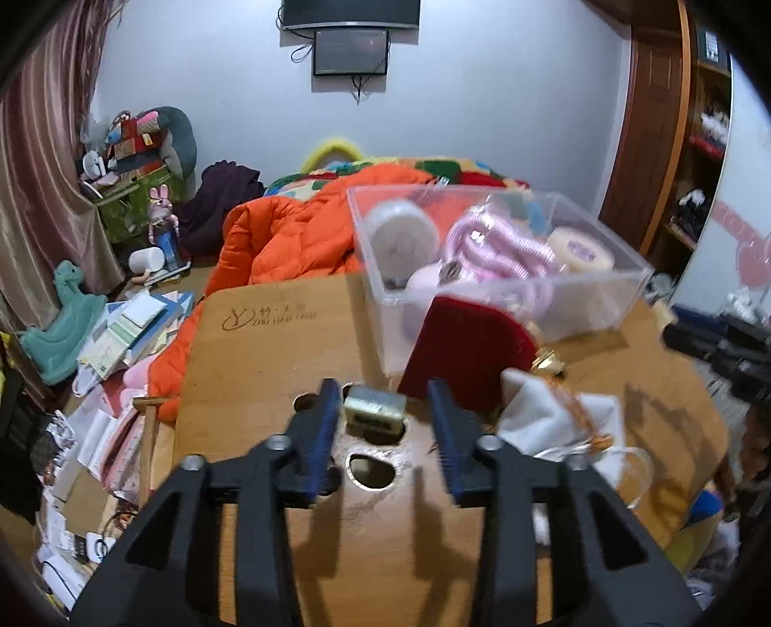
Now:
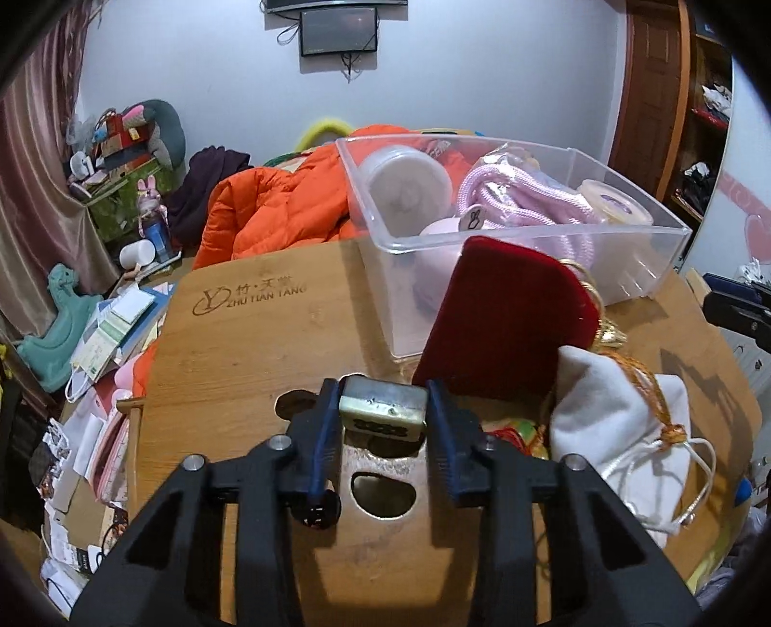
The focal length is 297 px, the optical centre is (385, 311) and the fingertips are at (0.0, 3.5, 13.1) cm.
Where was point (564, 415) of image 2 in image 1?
[507, 418]
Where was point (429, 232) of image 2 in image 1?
[414, 283]
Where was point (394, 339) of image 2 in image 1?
[385, 359]
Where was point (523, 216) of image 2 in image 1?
[497, 262]
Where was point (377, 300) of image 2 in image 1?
[374, 327]
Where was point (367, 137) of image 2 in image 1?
[372, 188]
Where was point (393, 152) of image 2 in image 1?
[393, 206]
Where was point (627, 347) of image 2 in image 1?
[580, 372]
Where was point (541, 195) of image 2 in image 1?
[513, 245]
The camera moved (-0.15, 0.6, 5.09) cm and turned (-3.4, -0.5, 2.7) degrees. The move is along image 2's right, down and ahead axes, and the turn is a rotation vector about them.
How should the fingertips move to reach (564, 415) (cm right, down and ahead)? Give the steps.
In image 1: (507, 418)
Lens distortion: too large to triangulate
Depth ~ 9.9 cm
Right of the camera ~ 7.3 cm
Down from the camera ~ 4.2 cm
Offset = (right, down, depth) - fingertips = (7.3, 4.2, 9.9) - (0.0, 3.5, 13.1) = (7.3, 0.7, -3.2) cm
Would the fingertips close on that exact spot? no
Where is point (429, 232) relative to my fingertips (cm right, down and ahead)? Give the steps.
In image 1: (414, 283)
Lens distortion: too large to triangulate
Depth ~ 16.8 cm
Right of the camera = (x - centre x) * depth / focal length = (429 - 385) * 16.8 / 297 = 2.5 cm
Down from the camera = (y - centre y) * depth / focal length = (232 - 311) * 16.8 / 297 = -4.5 cm
Offset = (right, down, depth) - fingertips = (2.5, -4.5, 16.8) - (0.0, 3.5, 13.1) = (2.5, -8.0, 3.7) cm
Would the fingertips close on that exact spot? no
